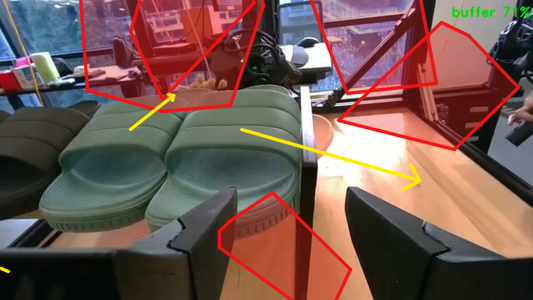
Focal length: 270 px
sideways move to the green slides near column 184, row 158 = Left: 7.5 centimetres.
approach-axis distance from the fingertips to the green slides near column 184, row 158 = 9.4 centimetres.
